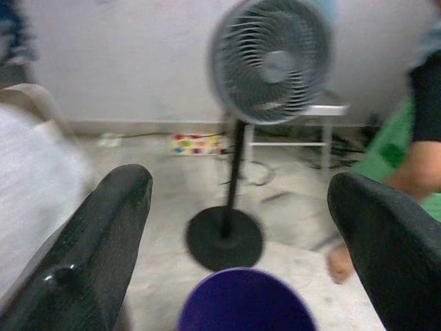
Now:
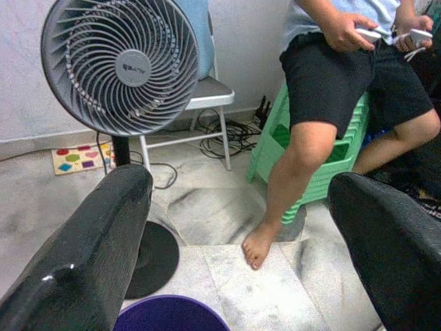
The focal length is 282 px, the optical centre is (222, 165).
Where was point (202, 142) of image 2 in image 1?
[303, 150]
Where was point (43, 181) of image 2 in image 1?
[161, 157]
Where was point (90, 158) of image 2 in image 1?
[199, 146]
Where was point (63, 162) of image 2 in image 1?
[178, 145]
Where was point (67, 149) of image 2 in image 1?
[182, 136]
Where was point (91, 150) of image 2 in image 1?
[201, 140]
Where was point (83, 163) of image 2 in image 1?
[193, 150]
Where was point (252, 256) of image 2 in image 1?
[336, 270]
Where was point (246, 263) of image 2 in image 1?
[328, 274]
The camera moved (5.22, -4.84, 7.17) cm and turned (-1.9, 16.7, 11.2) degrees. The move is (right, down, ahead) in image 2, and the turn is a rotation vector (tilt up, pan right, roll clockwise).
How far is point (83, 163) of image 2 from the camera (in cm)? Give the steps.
Same point in image 1: (193, 150)
Lens distortion: small
Without the rotation = (193, 150) rotated by (1.9, -16.7, -11.2) degrees = (102, 154)
Parallax in x = 102 - 83 = 19 px
Pixels from centre = 102 - 222 = -120 px
Depth = (focal length · move right - pixels from centre · move ahead) / parallax = (282 · 5.22 - (-120) · 7.17) / 19 = (1472.04 - (-860.4)) / 19 = 2332.44 / 19 = 122.8 cm
